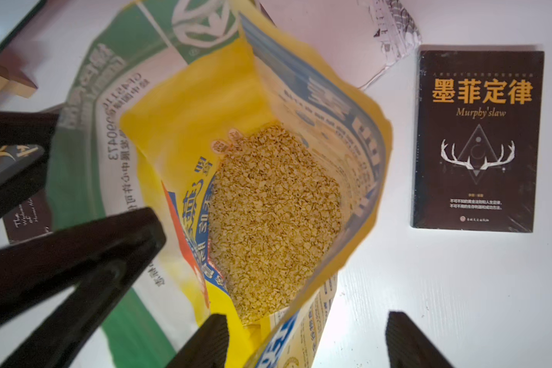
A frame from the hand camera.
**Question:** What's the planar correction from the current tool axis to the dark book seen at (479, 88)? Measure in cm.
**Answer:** It's 21.4 centimeters right and 4.0 centimeters up in the gripper's frame.

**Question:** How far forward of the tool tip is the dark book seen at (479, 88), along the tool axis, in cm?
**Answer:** 27.5 centimeters or so.

